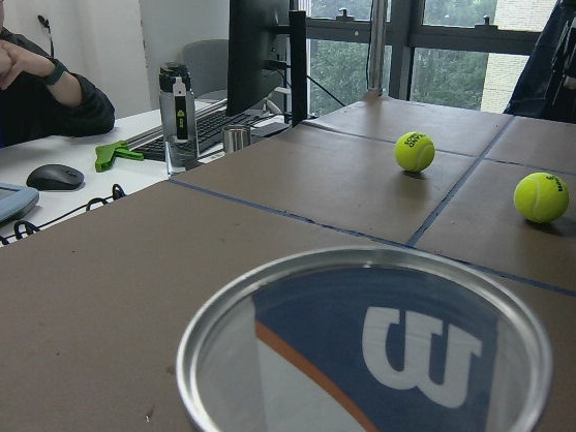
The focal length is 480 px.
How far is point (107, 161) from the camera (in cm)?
107.6
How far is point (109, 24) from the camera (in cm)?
223.1
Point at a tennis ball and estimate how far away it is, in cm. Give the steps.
Position in the image: (540, 193)
Edges: (540, 173), (540, 222)
Size in the image = 222 - 173 = 49 px
Real size ≈ 6.5 cm
Depth = focal length · real size / size in the image = 480 · 6.5 / 49 = 63.7 cm
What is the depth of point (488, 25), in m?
2.537
